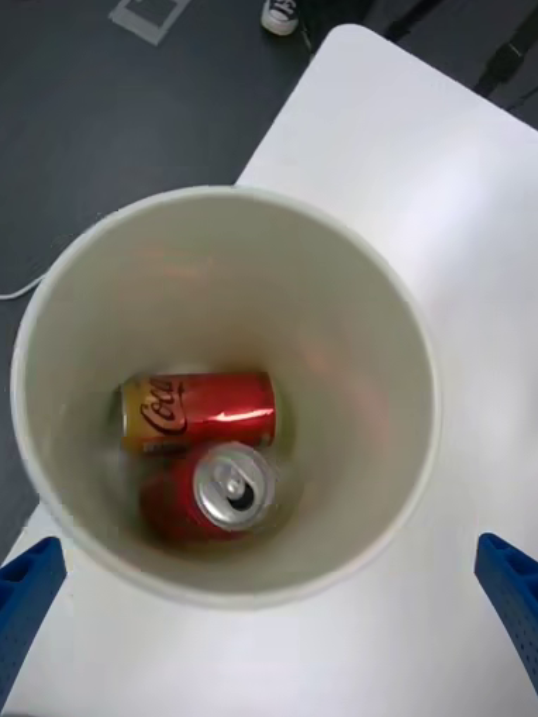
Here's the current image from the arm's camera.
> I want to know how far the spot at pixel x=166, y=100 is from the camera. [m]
About 1.575 metres.
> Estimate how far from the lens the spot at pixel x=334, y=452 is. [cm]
About 39.7 centimetres.
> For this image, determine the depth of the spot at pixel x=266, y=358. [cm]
About 44.7 centimetres.
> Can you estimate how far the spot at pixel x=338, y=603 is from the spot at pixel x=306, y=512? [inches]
About 5.2 inches.
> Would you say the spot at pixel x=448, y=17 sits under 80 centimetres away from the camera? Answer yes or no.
No.
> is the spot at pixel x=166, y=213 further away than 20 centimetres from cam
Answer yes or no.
Yes.
